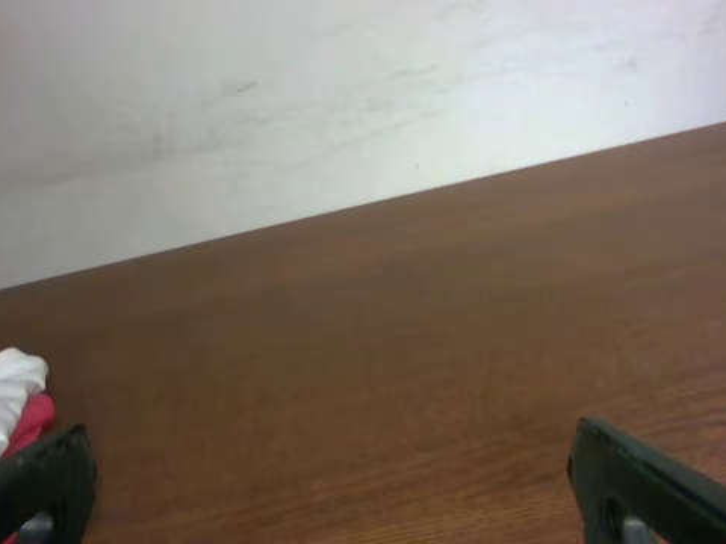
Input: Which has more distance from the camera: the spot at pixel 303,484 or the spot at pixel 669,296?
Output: The spot at pixel 669,296.
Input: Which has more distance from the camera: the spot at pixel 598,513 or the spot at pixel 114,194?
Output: The spot at pixel 114,194.
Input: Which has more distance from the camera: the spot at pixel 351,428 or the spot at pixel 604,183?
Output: The spot at pixel 604,183.
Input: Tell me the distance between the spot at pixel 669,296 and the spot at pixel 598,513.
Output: 34.5 centimetres.
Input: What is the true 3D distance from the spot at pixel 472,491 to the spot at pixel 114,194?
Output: 51.8 centimetres.
